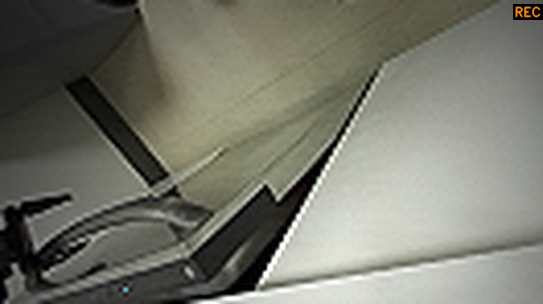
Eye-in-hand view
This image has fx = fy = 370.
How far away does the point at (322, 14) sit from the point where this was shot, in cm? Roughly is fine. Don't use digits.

One hundred three centimetres.

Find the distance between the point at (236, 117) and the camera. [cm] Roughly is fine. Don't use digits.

One hundred thirty-seven centimetres.

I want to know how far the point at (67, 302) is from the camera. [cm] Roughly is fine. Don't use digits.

Fifty-seven centimetres.

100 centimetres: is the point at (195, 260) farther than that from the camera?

No.

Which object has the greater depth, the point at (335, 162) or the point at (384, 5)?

The point at (384, 5).

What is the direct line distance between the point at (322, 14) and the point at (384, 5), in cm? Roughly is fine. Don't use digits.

Seventeen centimetres.

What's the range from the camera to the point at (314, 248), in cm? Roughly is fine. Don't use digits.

Thirty-eight centimetres.

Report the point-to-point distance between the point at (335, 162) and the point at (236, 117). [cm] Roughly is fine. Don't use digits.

Ninety-three centimetres.

